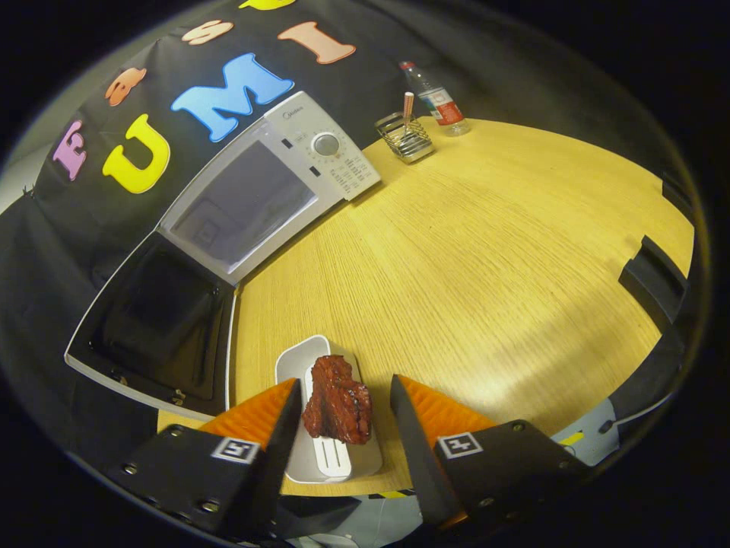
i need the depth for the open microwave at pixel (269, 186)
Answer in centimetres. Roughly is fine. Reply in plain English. The open microwave at pixel (269, 186) is at a depth of 39 centimetres.
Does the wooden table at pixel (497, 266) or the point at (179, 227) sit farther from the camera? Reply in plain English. Of the wooden table at pixel (497, 266) and the point at (179, 227), the more distant from the viewpoint is the point at (179, 227).
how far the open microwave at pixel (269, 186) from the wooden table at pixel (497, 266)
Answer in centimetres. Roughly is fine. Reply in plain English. The vector from the open microwave at pixel (269, 186) to the wooden table at pixel (497, 266) has a length of 38 centimetres.
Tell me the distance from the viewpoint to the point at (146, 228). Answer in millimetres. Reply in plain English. The distance from the camera to the point at (146, 228) is 659 millimetres.
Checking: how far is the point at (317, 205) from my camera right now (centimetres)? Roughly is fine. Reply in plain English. The point at (317, 205) appears at a camera distance of 44 centimetres.
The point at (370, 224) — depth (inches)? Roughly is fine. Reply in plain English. The camera is separated from the point at (370, 224) by 15 inches.
